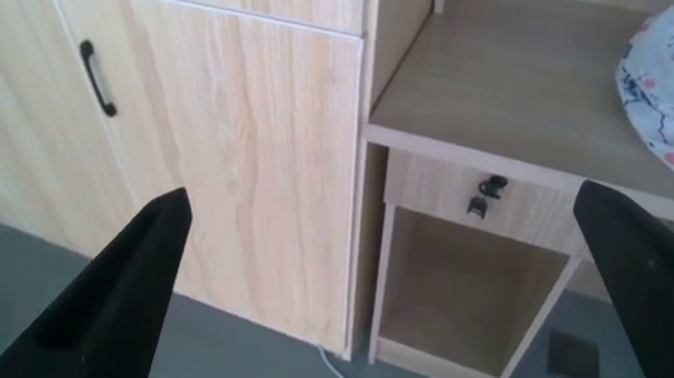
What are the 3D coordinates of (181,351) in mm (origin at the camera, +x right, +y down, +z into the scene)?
(-340, 359, 1061)

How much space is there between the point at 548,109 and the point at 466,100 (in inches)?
3.93

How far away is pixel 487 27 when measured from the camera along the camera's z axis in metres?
0.75

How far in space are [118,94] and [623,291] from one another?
0.73m

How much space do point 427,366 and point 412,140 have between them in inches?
23.24

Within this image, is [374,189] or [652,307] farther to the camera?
[374,189]

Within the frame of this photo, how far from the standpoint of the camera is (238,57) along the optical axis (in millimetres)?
595

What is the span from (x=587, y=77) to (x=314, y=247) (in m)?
0.46

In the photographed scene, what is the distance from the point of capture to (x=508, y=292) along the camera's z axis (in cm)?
104.1

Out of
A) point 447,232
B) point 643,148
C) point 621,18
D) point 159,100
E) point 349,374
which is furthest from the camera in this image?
point 447,232

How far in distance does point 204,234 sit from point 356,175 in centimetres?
35.7

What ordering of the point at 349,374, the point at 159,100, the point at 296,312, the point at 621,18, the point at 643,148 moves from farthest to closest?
the point at 349,374 > the point at 296,312 > the point at 621,18 > the point at 159,100 > the point at 643,148

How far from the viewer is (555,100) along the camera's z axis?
0.64m

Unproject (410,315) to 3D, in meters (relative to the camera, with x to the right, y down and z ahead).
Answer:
(0.154, 0.264, 1.007)

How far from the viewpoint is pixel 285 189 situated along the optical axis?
28.25 inches

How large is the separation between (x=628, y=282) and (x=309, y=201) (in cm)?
61.9

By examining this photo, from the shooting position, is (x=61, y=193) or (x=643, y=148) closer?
(x=643, y=148)

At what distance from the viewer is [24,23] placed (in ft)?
2.27

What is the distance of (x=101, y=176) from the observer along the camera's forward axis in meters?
0.88

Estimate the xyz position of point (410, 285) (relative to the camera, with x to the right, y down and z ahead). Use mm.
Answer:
(159, 209, 1050)

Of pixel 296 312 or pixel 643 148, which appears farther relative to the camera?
pixel 296 312

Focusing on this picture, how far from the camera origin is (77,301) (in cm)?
8.8

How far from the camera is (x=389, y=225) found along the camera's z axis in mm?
727
